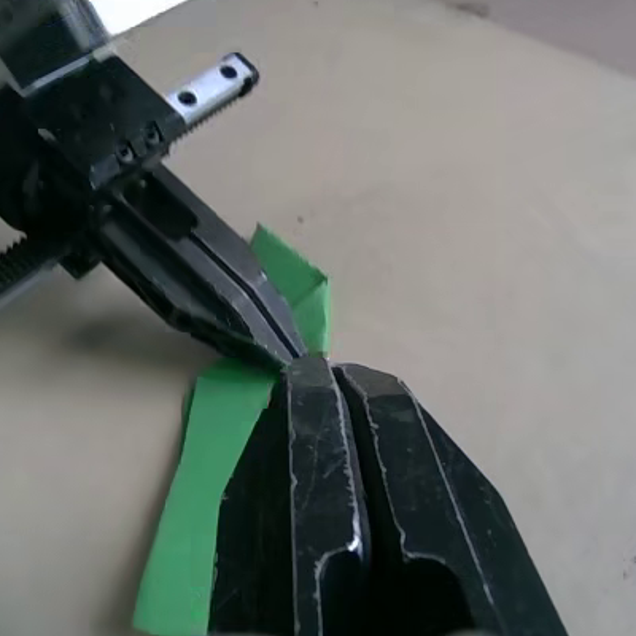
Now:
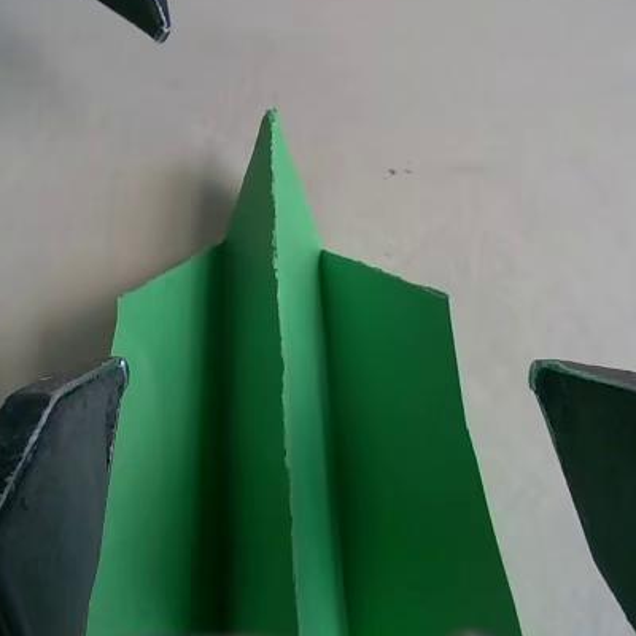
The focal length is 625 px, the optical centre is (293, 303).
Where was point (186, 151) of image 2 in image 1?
hidden
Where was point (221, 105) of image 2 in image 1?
hidden
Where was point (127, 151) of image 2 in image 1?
hidden
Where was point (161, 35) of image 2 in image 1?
moved
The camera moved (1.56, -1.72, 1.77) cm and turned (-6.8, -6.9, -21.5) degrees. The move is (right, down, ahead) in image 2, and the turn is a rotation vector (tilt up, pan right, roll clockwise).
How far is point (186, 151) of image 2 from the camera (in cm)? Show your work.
Same point in image 1: hidden, so can't triangulate
Estimated depth: about 20.5 cm
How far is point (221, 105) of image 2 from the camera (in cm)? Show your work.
Same point in image 1: hidden, so can't triangulate
Estimated depth: about 21.7 cm
